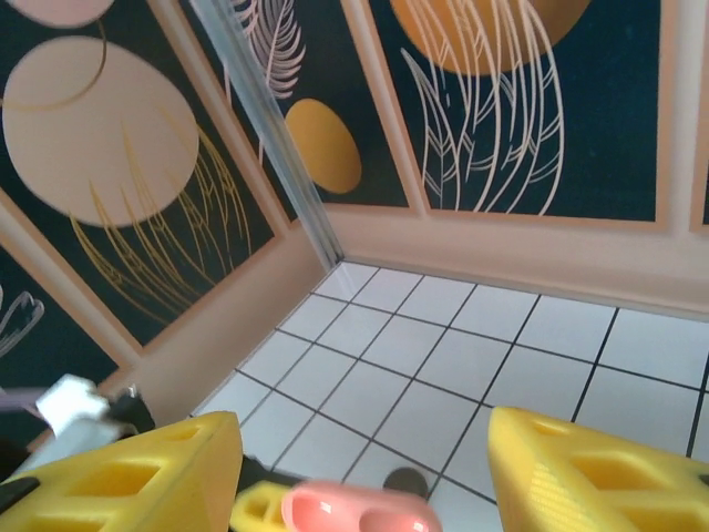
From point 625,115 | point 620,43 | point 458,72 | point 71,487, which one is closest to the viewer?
point 71,487

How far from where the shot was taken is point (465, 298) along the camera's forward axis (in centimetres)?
68.1

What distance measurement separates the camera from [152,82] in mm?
653

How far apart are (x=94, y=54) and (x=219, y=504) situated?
2.289ft

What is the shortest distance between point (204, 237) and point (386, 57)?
0.412 m

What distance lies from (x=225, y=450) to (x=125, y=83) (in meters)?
0.694

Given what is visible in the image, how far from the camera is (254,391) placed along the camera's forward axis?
27.09 inches

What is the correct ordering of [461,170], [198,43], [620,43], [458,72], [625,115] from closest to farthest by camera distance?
[620,43] → [625,115] → [458,72] → [461,170] → [198,43]

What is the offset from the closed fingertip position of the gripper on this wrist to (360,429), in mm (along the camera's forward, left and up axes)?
(466, -6, -169)

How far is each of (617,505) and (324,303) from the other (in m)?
0.757

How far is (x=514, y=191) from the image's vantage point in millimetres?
590

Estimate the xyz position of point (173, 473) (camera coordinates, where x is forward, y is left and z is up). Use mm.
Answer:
(65, 27, -31)

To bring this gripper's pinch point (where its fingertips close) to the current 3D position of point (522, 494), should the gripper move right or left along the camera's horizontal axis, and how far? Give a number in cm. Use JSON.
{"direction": "right", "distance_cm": 2.7}

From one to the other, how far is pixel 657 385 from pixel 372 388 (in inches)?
13.14

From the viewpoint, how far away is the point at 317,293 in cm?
84.2

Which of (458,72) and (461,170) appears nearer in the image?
(458,72)

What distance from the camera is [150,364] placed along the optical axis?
0.706 m

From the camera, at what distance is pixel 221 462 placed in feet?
0.270

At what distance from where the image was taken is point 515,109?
1.697 ft

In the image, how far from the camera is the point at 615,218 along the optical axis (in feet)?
1.731

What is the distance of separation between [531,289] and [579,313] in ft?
0.270

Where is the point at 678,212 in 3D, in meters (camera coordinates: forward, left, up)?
(0.477, -0.358, 0.064)

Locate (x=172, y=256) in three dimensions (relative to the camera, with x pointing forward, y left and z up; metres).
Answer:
(0.712, 0.297, 0.023)

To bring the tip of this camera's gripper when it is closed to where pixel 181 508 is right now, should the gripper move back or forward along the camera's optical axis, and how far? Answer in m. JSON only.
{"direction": "back", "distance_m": 0.028}

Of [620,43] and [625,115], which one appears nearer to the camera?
[620,43]

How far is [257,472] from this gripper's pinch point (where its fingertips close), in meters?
0.122

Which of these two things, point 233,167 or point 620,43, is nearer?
point 620,43
